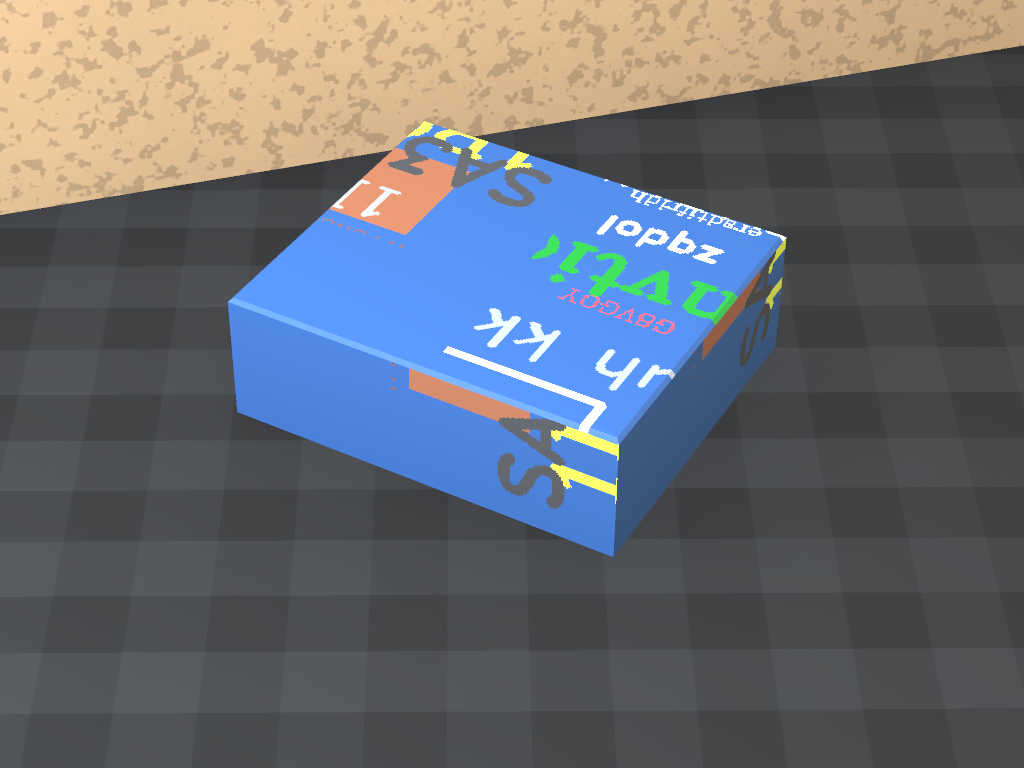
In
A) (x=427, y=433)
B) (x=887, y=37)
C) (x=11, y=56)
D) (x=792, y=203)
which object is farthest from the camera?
(x=887, y=37)

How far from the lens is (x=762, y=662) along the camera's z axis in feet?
1.348

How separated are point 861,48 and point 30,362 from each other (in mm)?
209

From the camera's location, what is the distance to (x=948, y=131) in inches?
21.34

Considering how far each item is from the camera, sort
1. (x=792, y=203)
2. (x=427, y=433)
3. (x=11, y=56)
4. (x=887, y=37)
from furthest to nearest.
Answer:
(x=887, y=37), (x=792, y=203), (x=11, y=56), (x=427, y=433)

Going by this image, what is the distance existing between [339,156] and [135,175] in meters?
0.046

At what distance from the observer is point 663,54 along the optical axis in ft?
1.758

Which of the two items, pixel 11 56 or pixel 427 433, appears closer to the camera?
pixel 427 433

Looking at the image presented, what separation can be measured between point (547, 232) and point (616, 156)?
0.077m

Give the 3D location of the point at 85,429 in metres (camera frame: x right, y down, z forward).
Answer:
(-0.083, 0.009, 0.458)

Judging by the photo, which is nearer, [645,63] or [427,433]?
[427,433]

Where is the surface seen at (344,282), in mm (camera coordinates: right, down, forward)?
(-32, -19, 448)

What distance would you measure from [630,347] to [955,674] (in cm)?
8.3

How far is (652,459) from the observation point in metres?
0.432

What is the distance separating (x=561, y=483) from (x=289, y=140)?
0.131 meters

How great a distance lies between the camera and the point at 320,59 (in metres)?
0.509

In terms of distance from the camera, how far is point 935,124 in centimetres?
54.4

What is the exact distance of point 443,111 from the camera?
0.527 meters

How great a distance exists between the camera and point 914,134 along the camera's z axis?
541 mm

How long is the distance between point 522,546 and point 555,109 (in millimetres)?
138

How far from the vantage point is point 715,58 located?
54.1cm

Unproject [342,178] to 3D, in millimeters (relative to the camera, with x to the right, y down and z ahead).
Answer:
(-38, -46, 525)
